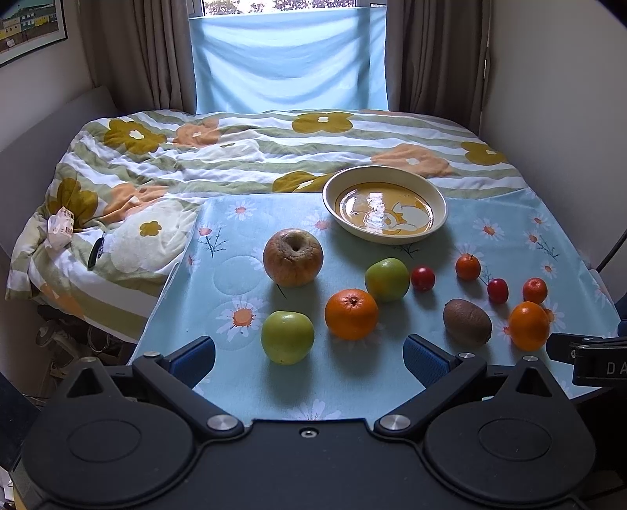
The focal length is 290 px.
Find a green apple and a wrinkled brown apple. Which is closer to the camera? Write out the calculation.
Green apple: at (286, 332), depth ≈ 28.1 cm
Wrinkled brown apple: at (292, 254), depth ≈ 33.5 cm
Compare the depths: 28.1 < 33.5
Closer: green apple
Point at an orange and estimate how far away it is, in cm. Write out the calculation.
Position in the image: (351, 312)
Opposite edges: (324, 314), (378, 314)
Size in the image = 378 - 324 = 54 px
Real size ≈ 5.7 cm
Distance from the camera = focal length * real size / size in the image = 290 * 5.7 / 54 = 30.6 cm
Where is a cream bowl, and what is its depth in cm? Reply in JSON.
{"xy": [351, 177], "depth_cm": 50.5}
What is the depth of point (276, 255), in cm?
33.3
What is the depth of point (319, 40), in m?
1.255
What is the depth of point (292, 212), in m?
0.481
